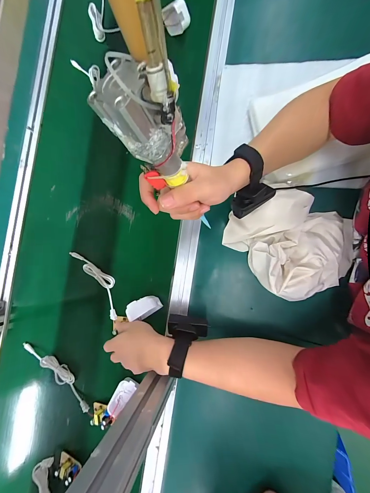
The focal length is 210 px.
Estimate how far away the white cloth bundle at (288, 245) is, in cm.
37.3
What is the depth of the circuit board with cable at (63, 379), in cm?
46.6
